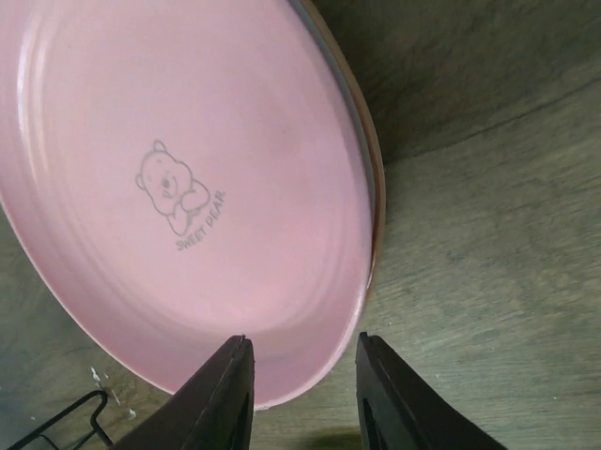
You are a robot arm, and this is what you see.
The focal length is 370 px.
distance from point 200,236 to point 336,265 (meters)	0.070
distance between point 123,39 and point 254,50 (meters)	0.066
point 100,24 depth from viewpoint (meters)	0.153
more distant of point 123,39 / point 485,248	point 123,39
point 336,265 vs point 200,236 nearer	point 336,265
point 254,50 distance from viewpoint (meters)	0.123
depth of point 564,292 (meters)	0.120
